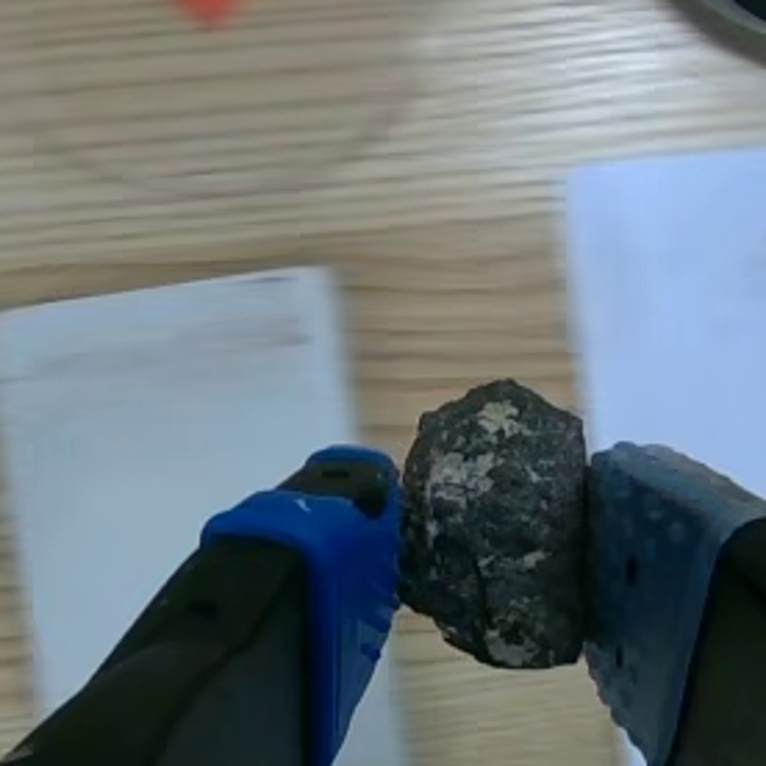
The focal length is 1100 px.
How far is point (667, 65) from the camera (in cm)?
20.0
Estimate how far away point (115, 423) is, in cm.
18.5
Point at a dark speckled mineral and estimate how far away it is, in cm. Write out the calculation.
Pixel: (495, 464)
Endpoints: (494, 384), (494, 664)
Apparent span = 664 - 384 = 280 px
Actual span ~ 3.4 cm
Depth = focal length * actual span / apparent span = 1100 * 3.4 / 280 = 13.4 cm
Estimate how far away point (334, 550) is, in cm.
11.4
